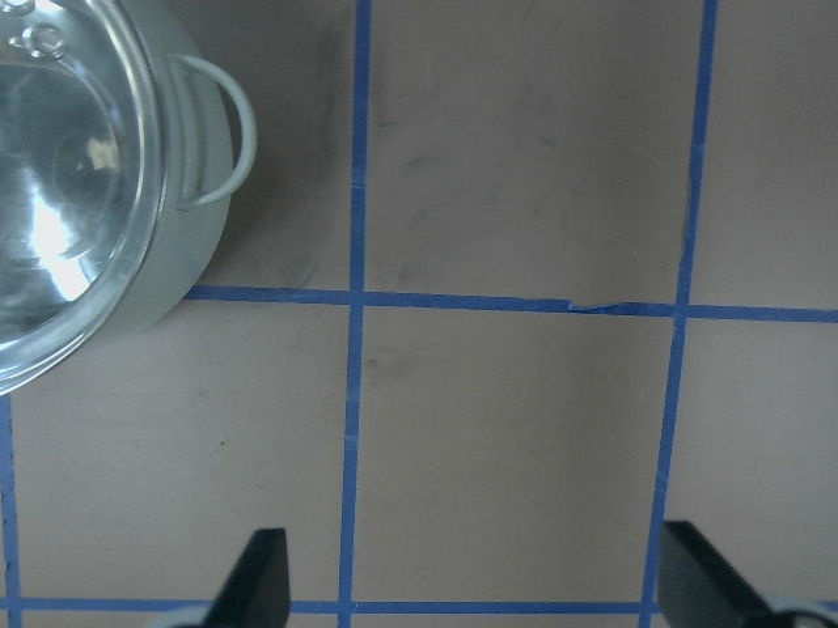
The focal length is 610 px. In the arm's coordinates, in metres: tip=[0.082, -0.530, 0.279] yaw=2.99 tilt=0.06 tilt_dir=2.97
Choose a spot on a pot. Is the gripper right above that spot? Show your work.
Pot: pixel (88, 84)
Spot straight below the gripper: (417, 359)
Gap right in the picture ≈ -0.186 m
Gap up in the picture ≈ 0.174 m
Picture right, in the arm's axes = (cos(yaw), sin(yaw)) = (cos(2.99), sin(2.99)) = (-0.989, 0.151)
Picture up, in the arm's axes = (-sin(yaw), cos(yaw)) = (-0.151, -0.989)
Move = gap right × picture right + gap up × picture up = -0.186 × (-0.989, 0.151) + 0.174 × (-0.151, -0.989) = (0.158, -0.200) m
New position = tip + move = (0.082, -0.530) + (0.158, -0.200) = (0.240, -0.730) m
Distance to move = √(0.158² + (-0.200)²) = 0.255 m
Lined up (within 0.02 m)? 0.255 ≥ 0.02, so no
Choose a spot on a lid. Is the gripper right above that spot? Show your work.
Lid: pixel (80, 123)
Spot straight below the gripper: (417, 359)
Gap right in the picture ≈ -0.198 m
Gap up in the picture ≈ 0.154 m
Picture right, in the arm's axes = (cos(yaw), sin(yaw)) = (cos(2.99), sin(2.99)) = (-0.989, 0.151)
Picture up, in the arm's axes = (-sin(yaw), cos(yaw)) = (-0.151, -0.989)
Move = gap right × picture right + gap up × picture up = -0.198 × (-0.989, 0.151) + 0.154 × (-0.151, -0.989) = (0.173, -0.182) m
New position = tip + move = (0.082, -0.530) + (0.173, -0.182) = (0.255, -0.712) m
Distance to move = √(0.173² + (-0.182)²) = 0.251 m
Lined up (within 0.02 m)? 0.251 ≥ 0.02, so no
